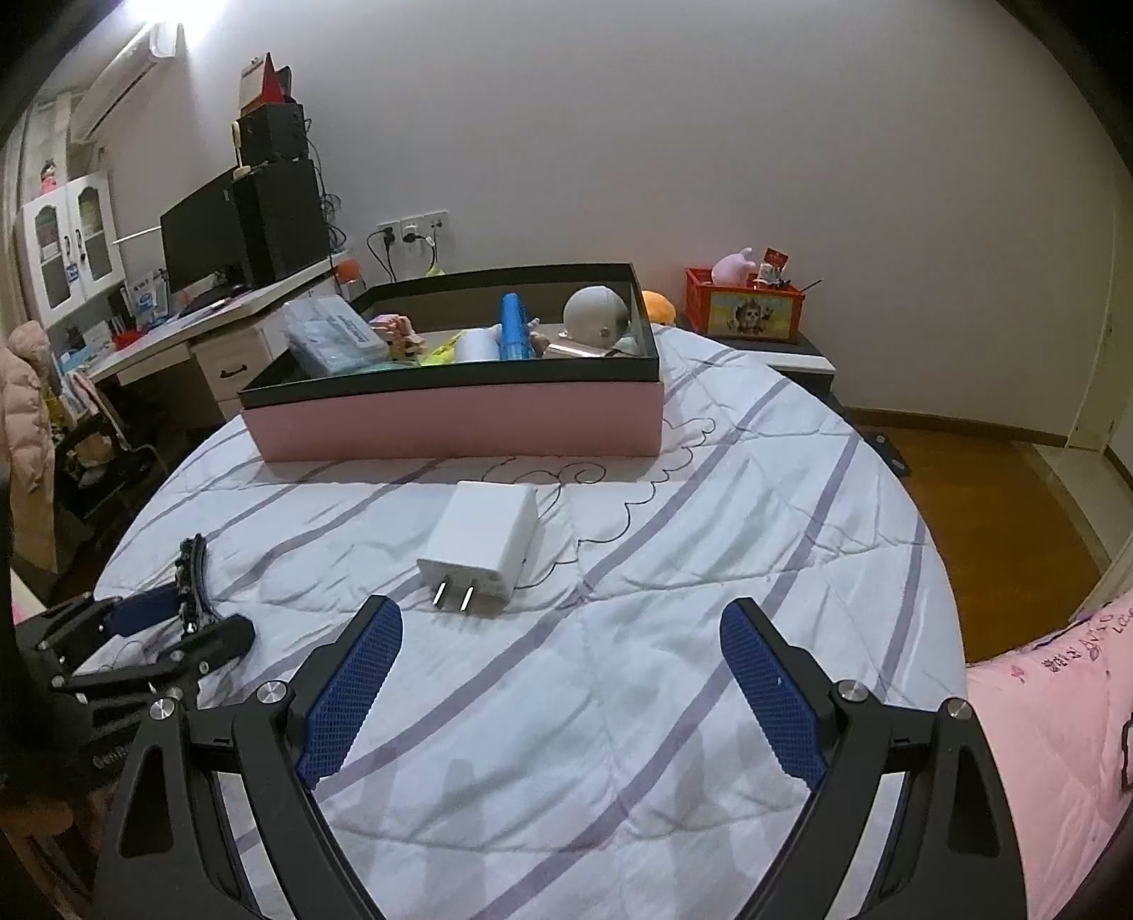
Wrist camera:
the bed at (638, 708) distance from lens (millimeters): 132
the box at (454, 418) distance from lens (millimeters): 236
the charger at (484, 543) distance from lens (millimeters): 175
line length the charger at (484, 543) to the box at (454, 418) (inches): 4
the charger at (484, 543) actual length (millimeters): 59
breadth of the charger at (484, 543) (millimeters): 41
